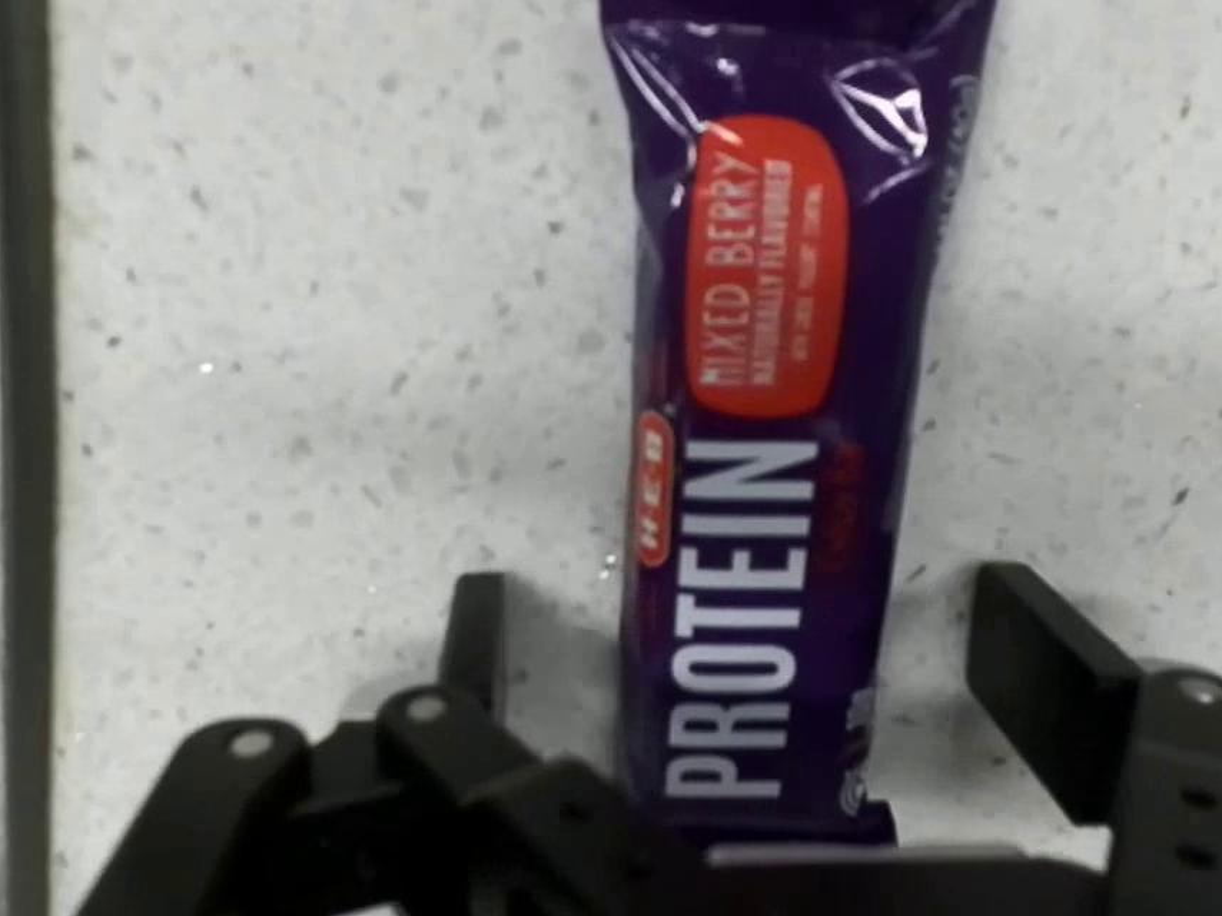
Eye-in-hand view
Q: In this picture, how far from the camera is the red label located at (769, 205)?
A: Roughly 12.1 cm.
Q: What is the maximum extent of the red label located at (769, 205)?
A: Roughly 3.5 cm.
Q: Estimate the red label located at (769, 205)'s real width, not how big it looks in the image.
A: Roughly 1.9 cm.
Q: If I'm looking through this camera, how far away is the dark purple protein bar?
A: Roughly 11.8 cm.
